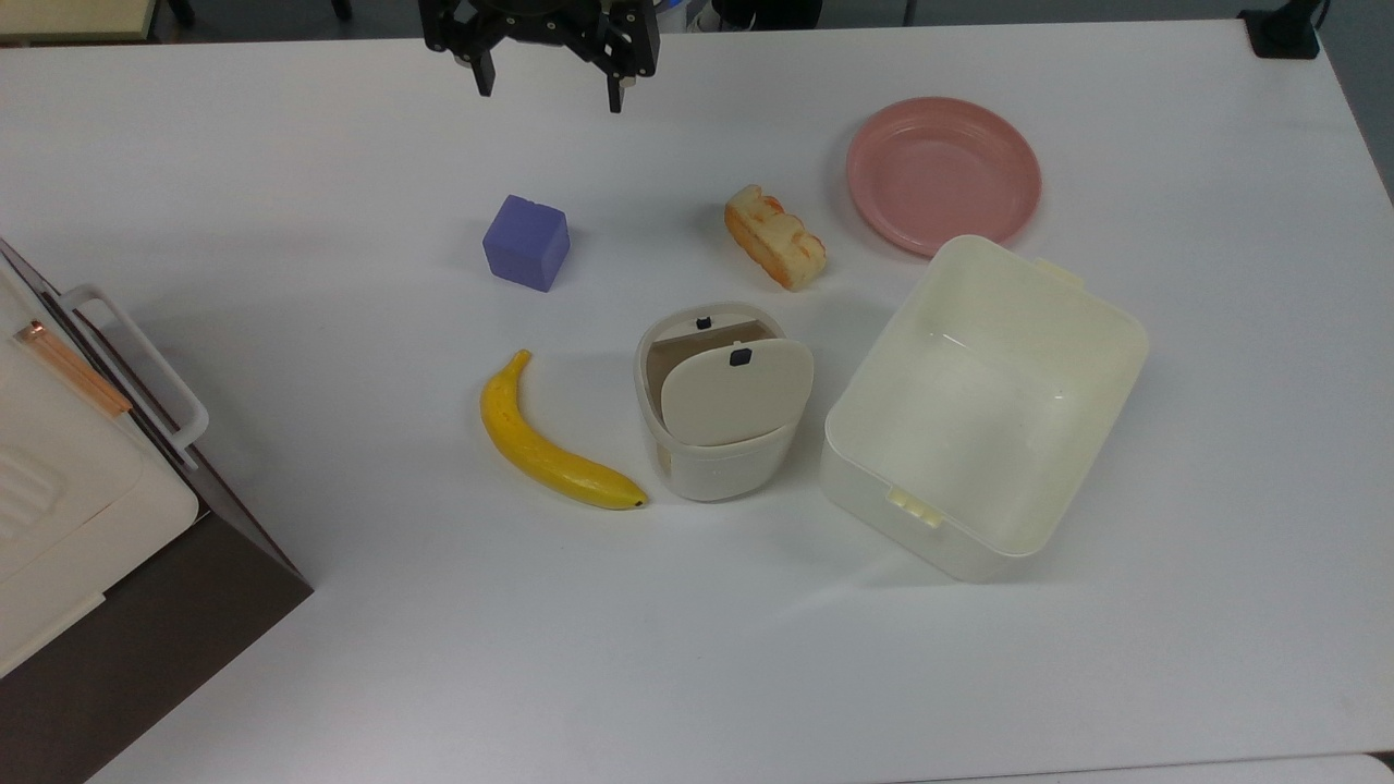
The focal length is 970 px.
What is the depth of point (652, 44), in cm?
64.0
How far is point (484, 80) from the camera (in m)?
0.67
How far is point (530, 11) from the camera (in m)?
0.56
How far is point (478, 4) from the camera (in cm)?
60.3
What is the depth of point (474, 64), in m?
0.66
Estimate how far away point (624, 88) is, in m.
0.66
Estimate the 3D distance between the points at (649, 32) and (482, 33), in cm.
10.6
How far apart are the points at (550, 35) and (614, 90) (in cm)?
6.8
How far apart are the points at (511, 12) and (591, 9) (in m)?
0.05
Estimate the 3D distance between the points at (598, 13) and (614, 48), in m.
0.05
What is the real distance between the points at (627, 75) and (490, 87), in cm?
10.6
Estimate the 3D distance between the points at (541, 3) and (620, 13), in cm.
5.9
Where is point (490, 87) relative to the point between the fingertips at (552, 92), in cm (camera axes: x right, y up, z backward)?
-4.3, 0.2, 0.3
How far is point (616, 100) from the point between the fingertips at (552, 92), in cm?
5.1
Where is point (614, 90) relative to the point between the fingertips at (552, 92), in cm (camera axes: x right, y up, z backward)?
4.7, -0.8, 2.9
